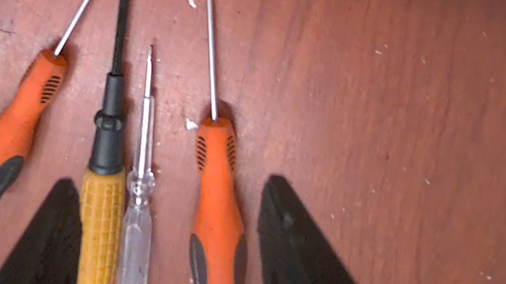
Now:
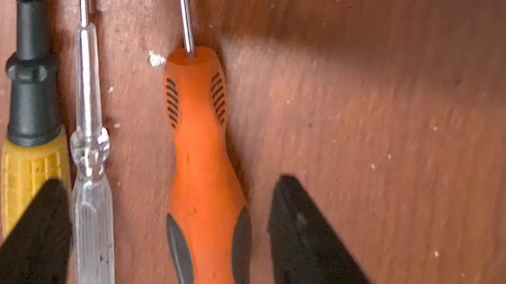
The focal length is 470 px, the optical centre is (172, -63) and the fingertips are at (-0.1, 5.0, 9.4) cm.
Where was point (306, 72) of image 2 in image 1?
[289, 142]
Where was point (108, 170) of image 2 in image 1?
[150, 204]
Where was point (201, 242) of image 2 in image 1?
[214, 252]
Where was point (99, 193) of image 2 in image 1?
[143, 218]
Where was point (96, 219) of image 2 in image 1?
[140, 237]
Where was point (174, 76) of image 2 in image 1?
[203, 133]
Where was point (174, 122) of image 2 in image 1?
[201, 166]
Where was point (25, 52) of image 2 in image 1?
[108, 109]
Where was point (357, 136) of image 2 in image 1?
[322, 192]
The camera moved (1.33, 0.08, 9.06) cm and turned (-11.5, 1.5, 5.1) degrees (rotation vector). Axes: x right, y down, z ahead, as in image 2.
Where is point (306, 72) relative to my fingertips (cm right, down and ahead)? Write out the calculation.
Same point in image 1: (289, 142)
Lens distortion: small, but non-square pixels can throw off triangulation
Depth ≈ 14.4 cm
Right of the camera ≈ 4.1 cm
Down from the camera ≈ 3.9 cm
Offset = (right, down, depth) - fingertips = (4.1, 3.9, 14.4) - (-0.1, 5.0, 9.4) = (4.2, -1.1, 5.0) cm
Would the fingertips close on that exact spot? no
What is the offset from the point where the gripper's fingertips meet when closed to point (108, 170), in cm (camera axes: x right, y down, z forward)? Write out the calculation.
Same point in image 1: (150, 204)
Lens distortion: small, but non-square pixels can throw off triangulation
Depth ≈ 16.4 cm
Right of the camera ≈ -2.2 cm
Down from the camera ≈ 7.6 cm
Offset = (right, down, depth) - fingertips = (-2.2, 7.6, 16.4) - (-0.1, 5.0, 9.4) = (-2.1, 2.6, 7.0) cm
Would the fingertips close on that exact spot? no
